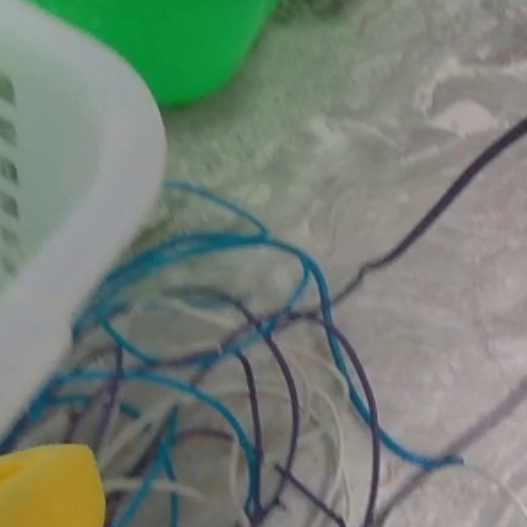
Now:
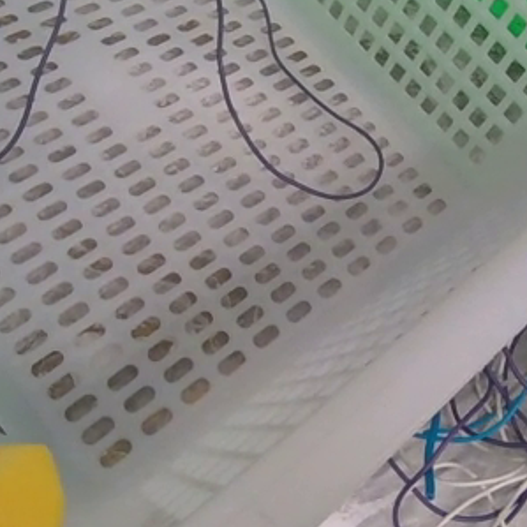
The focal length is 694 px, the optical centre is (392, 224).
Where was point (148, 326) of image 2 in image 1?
out of view
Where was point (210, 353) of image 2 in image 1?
out of view
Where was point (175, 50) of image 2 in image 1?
out of view
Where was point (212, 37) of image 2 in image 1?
out of view
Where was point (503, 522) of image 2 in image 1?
out of view
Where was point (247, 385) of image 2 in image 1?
out of view
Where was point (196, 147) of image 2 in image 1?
out of view
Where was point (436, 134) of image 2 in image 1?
out of view
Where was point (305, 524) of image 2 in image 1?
out of view
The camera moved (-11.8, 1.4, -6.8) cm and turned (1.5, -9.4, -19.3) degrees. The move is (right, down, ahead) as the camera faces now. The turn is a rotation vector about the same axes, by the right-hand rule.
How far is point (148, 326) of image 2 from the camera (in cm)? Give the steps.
Same point in image 1: out of view, so can't triangulate
Estimated depth: about 24.5 cm
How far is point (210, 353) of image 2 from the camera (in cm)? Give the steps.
Same point in image 1: out of view, so can't triangulate
Estimated depth: about 24.6 cm
